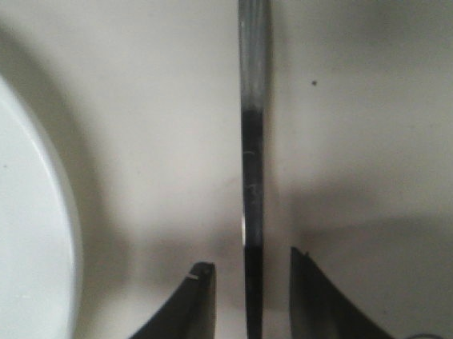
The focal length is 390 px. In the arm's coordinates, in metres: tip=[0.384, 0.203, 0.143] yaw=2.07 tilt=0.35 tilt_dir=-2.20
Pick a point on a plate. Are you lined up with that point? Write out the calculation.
Plate: pixel (37, 248)
Spot straight below the gripper: (265, 273)
Offset right in the picture ~ -0.078 m
Offset up in the picture ~ 0.009 m
Picture right, in the arm's axes = (cos(yaw), sin(yaw)) = (cos(2.07), sin(2.07)) = (-0.479, 0.878)
Picture up, in the arm's axes = (-sin(yaw), cos(yaw)) = (-0.878, -0.479)
Move = offset right * picture right + offset up * picture up = -0.078 * (-0.479, 0.878) + 0.009 * (-0.878, -0.479) = (0.029, -0.073) m
Target = tip + move = (0.384, 0.203) + (0.029, -0.073) = (0.413, 0.130) m
Length of the move = sqrt(0.029**2 + (-0.073)**2) = 0.079 m
Lined up (within 0.02 m)? 0.079 >= 0.02, so no
